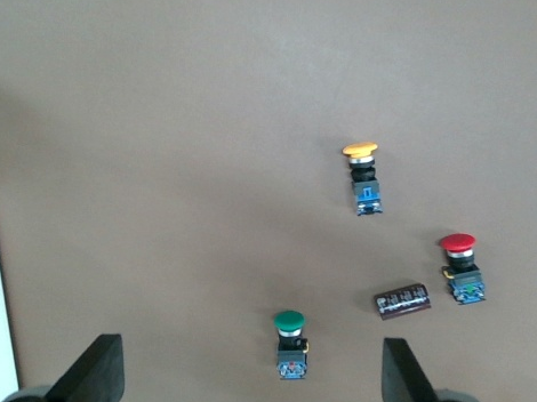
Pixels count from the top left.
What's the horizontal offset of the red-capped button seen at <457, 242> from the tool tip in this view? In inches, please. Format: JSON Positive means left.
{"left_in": -8.5}
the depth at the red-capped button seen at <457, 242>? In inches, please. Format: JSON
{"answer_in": 20.4}
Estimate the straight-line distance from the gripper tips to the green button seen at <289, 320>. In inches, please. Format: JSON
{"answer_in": 15.6}
